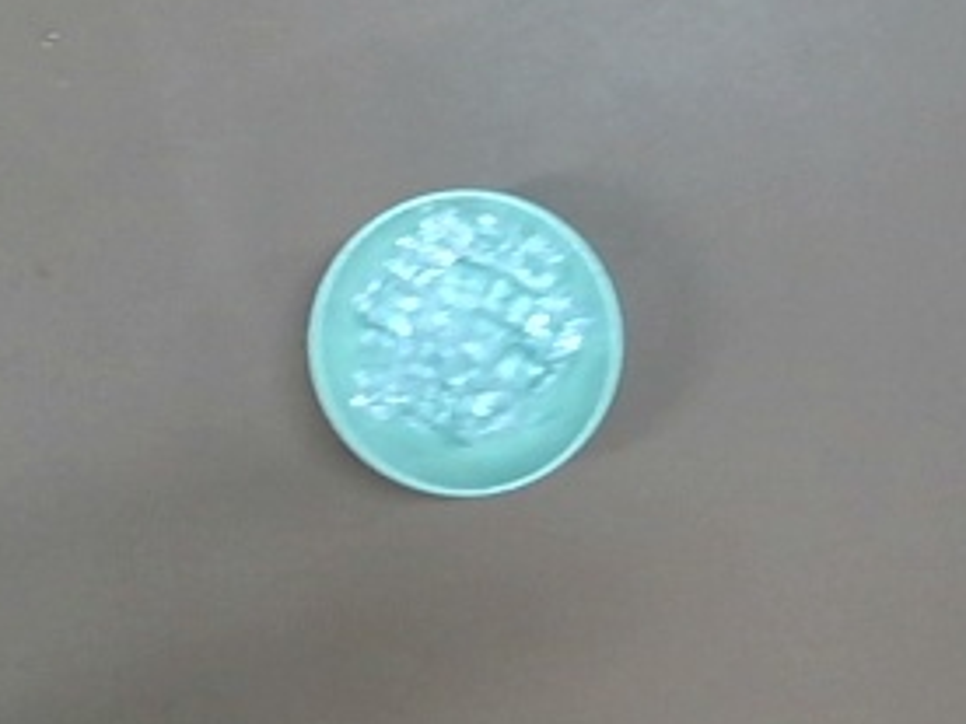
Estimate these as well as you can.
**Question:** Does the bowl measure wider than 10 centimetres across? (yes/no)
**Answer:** Yes.

